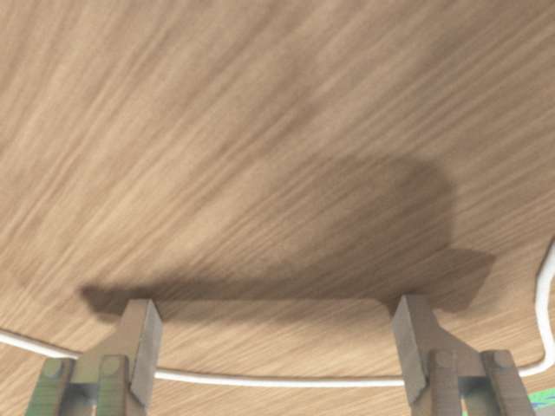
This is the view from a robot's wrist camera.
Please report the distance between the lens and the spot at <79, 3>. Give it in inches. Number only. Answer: 2.6
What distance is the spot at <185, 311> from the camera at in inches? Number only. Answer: 5.3
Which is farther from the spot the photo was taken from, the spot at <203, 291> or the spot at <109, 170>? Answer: spot at <203, 291>
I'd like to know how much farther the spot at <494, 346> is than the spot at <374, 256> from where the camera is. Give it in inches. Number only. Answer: 1.6
